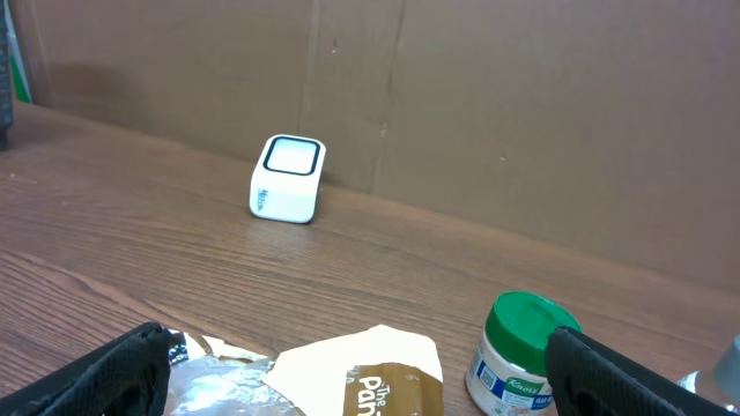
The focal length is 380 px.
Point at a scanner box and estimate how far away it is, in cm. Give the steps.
Location: (289, 179)
Opposite edges: (253, 173), (319, 183)
Apparent size = sqrt((319 - 253)^2 + (183 - 173)^2) = 67 px
True size: about 9.0 cm
Depth = focal length * true size / apparent size = 380 * 9.0 / 67 = 51.0 cm
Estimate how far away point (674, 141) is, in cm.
49.3
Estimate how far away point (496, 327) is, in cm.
27.5
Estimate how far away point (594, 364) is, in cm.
7.6
